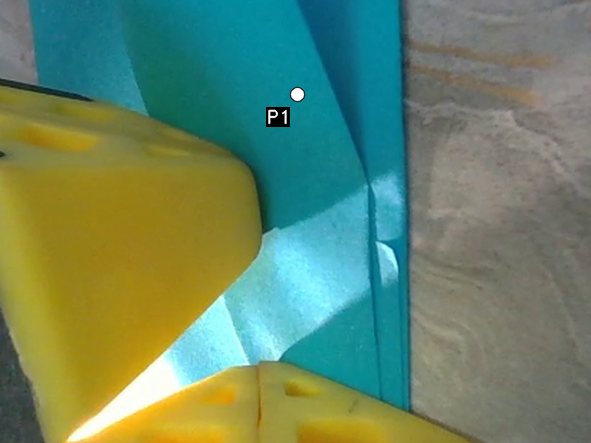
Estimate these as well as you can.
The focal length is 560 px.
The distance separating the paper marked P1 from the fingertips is five centimetres.
